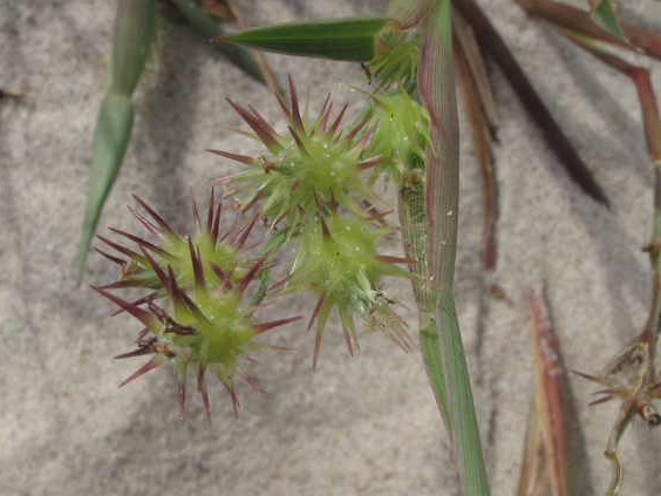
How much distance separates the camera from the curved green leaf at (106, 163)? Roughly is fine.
2 inches

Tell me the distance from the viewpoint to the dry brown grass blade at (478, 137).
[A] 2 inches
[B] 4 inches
[A]

